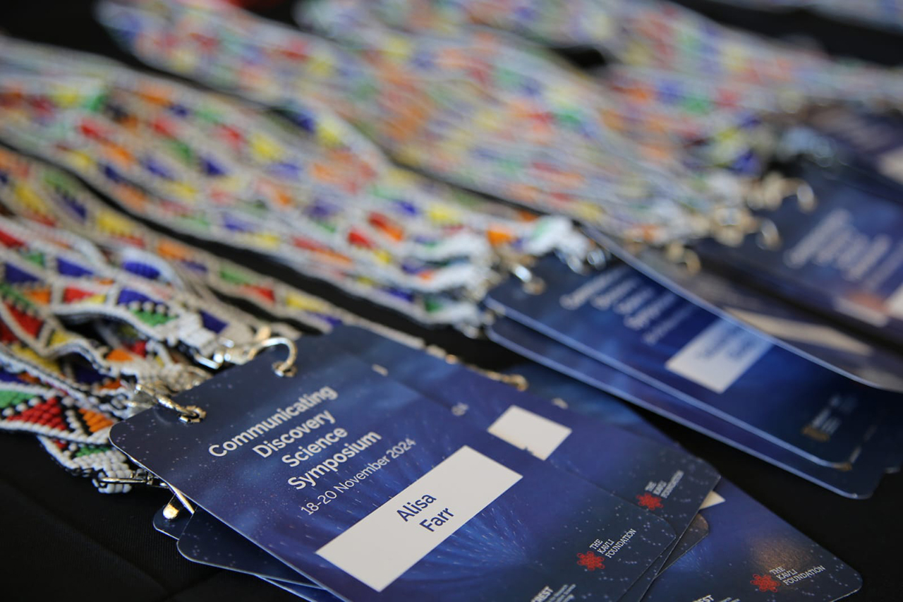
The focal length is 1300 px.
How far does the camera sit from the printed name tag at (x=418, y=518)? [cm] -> approximately 43.6cm
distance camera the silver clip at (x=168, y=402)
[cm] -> approximately 46.5cm
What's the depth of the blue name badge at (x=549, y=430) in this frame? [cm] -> approximately 49.3cm
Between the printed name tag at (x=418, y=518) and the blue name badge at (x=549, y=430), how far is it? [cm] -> approximately 7.9cm
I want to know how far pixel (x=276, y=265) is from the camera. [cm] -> approximately 64.7cm
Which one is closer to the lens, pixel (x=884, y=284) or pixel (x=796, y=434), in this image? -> pixel (x=796, y=434)
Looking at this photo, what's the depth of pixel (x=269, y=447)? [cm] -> approximately 45.7cm
